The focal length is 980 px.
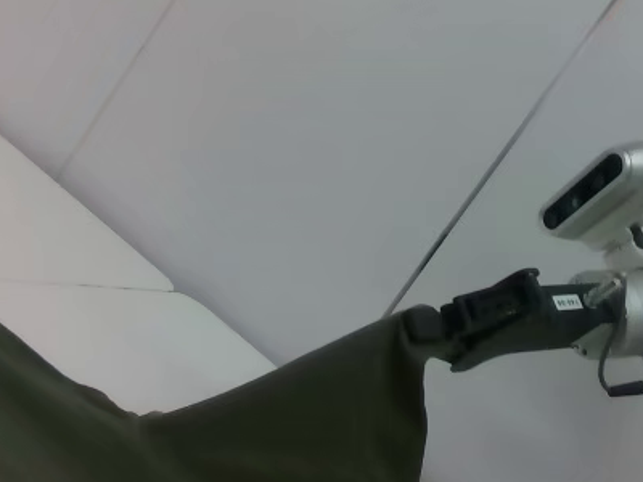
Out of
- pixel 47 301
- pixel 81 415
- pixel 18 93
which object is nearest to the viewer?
pixel 81 415

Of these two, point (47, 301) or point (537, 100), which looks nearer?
point (47, 301)

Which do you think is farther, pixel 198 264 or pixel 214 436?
pixel 198 264

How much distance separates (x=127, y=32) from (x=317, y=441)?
0.595m

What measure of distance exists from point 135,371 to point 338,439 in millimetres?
202

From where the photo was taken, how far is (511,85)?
0.878 meters

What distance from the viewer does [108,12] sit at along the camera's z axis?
1.028 meters

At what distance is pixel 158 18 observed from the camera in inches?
39.69

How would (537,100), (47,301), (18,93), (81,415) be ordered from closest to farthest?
(81,415)
(47,301)
(537,100)
(18,93)

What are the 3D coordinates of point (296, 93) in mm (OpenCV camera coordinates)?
(-24, -144, 951)

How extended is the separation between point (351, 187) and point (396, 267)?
8.9cm

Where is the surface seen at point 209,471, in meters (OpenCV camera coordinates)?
(-0.064, 0.133, 0.568)

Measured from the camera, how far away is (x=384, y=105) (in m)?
0.919

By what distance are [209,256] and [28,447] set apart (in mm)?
471

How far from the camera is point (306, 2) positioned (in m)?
0.951

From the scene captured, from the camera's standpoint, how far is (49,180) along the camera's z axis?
1013 millimetres

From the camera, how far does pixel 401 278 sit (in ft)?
2.970

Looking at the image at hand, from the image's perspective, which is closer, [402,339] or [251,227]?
[402,339]

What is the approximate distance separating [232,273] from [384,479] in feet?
1.415

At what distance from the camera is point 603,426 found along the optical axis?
838mm

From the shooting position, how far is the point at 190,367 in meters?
0.787

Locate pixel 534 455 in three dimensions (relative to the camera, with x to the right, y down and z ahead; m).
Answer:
(0.185, 0.187, 0.856)

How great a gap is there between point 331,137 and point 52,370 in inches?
16.31
